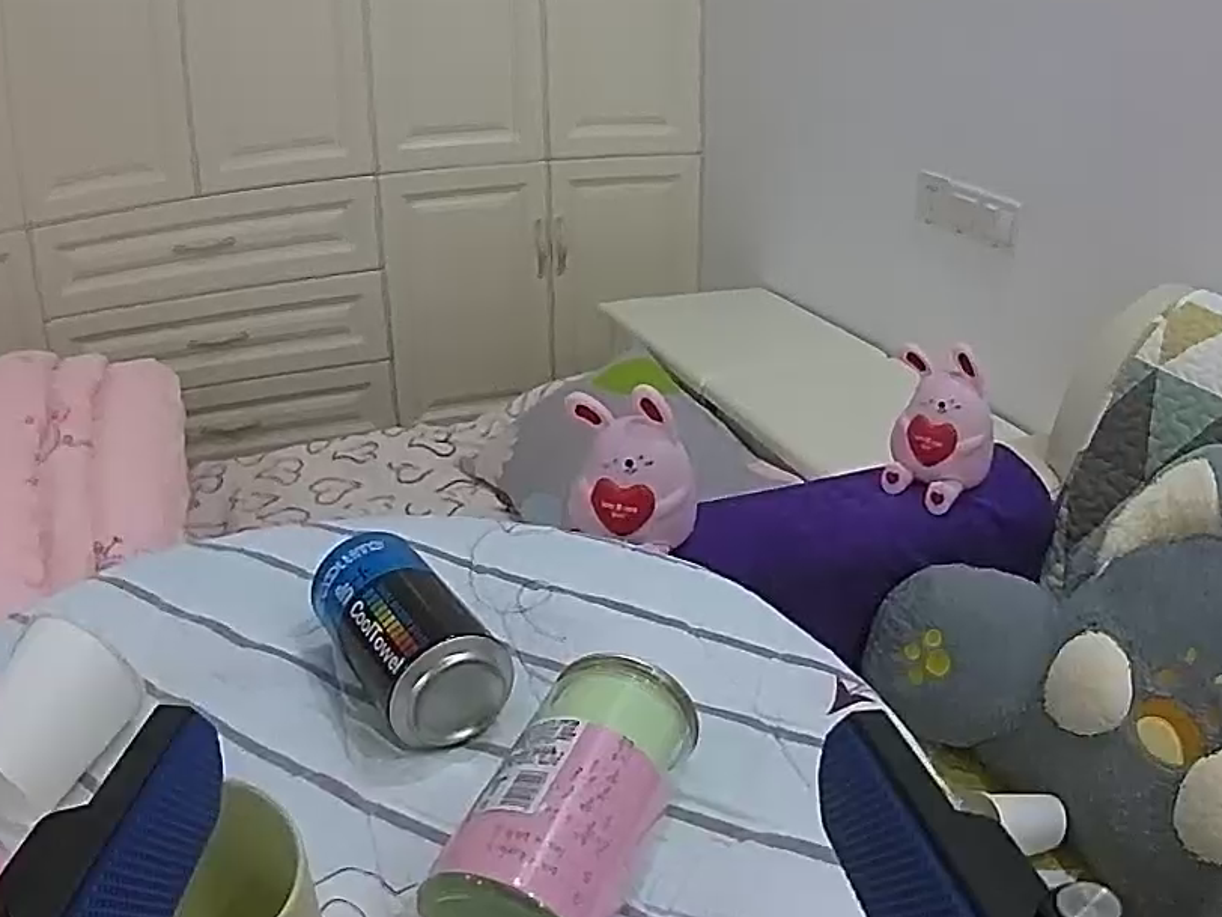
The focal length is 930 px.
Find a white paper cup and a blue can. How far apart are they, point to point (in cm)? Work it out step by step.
White paper cup: at (68, 696), depth ~ 38.7 cm
Blue can: at (437, 675), depth ~ 40.5 cm
Gap across the image ~ 17.2 cm
Depth gap = 40.5 - 38.7 = 1.8 cm
Straight-line distance = sqrt(gap across the image**2 + depth gap**2) = sqrt(17.2**2 + 1.8**2) = 17.3 cm
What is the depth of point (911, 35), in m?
1.33
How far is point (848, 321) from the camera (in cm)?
170.4
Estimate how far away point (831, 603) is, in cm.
85.6
